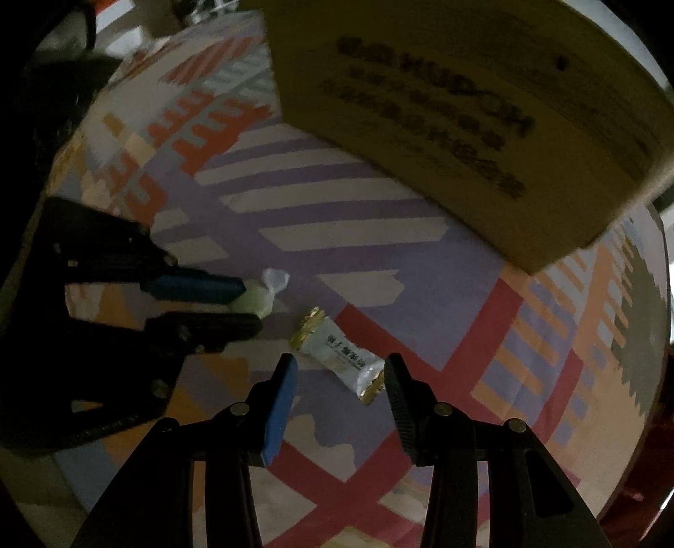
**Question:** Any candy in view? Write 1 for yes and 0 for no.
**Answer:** 1

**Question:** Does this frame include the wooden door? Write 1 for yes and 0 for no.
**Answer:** 0

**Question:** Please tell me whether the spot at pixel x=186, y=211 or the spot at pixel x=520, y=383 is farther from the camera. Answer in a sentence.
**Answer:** Of the spot at pixel x=186, y=211 and the spot at pixel x=520, y=383, the more distant from the viewpoint is the spot at pixel x=186, y=211.

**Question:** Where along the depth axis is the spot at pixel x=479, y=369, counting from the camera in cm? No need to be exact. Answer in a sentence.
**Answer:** The spot at pixel x=479, y=369 is at a depth of 14 cm.

